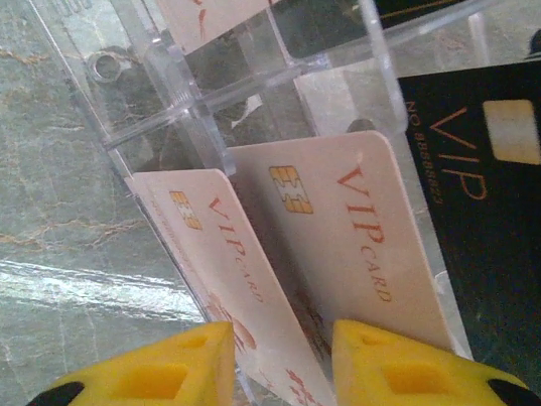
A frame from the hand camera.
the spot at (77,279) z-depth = 12.9cm
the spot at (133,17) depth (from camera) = 11.0cm
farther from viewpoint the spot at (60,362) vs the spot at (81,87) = the spot at (60,362)
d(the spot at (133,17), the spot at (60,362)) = 11.4cm
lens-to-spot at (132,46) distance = 11.2cm
